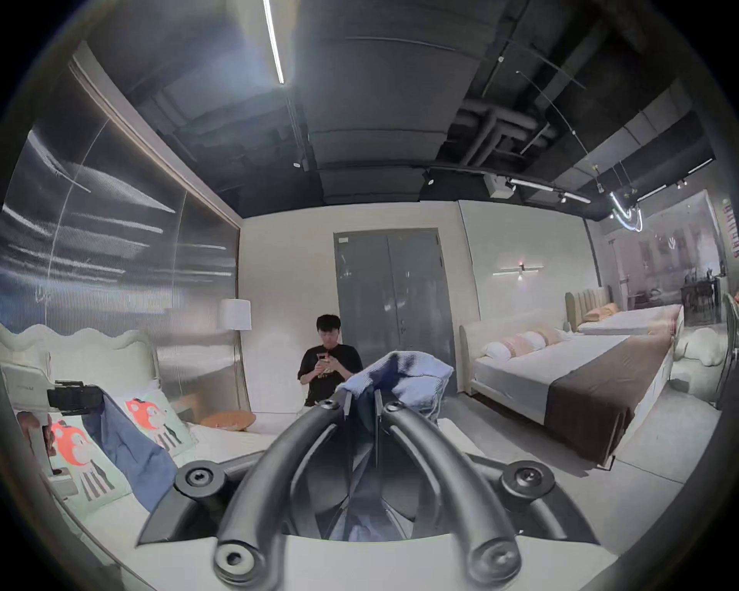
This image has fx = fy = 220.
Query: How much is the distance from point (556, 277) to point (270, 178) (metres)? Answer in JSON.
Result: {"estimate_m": 5.15}
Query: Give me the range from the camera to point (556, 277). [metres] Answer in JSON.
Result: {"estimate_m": 2.95}
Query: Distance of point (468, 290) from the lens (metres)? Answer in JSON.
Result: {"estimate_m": 2.87}
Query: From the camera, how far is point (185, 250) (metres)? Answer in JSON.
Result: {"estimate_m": 1.63}
